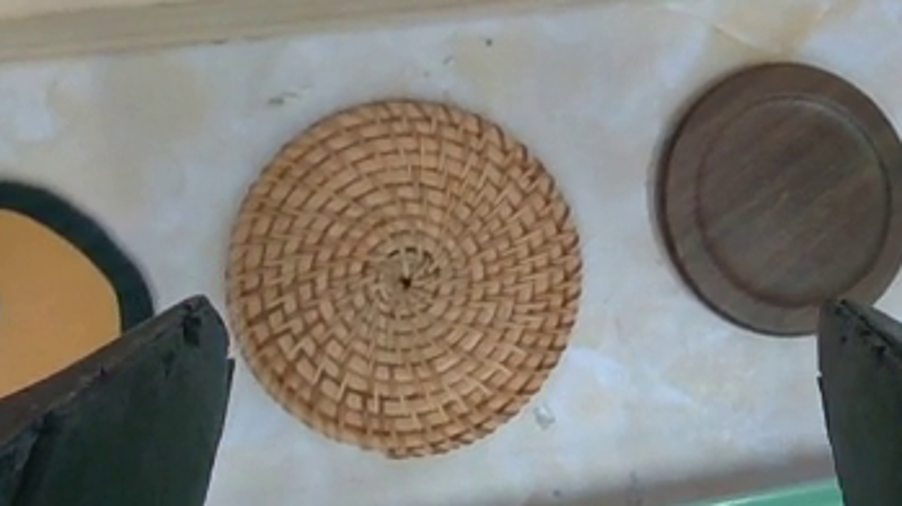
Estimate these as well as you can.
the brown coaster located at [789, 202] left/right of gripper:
Right
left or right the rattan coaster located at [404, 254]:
Left
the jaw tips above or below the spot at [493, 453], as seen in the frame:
Above
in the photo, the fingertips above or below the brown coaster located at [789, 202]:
Below
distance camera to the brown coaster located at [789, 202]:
13.0 inches
